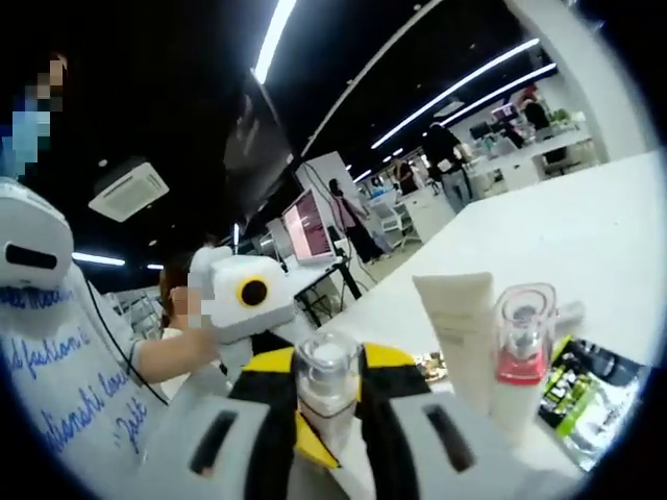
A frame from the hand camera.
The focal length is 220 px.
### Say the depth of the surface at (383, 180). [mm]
Approx. 4585 mm.

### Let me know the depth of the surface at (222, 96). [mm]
Approx. 1710 mm.

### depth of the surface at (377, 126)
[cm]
Approx. 431.7 cm.

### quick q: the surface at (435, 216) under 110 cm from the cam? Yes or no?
No.

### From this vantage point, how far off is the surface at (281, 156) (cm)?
Approx. 52.8 cm.

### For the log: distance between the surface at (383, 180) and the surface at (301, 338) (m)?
Approx. 4.832 m.

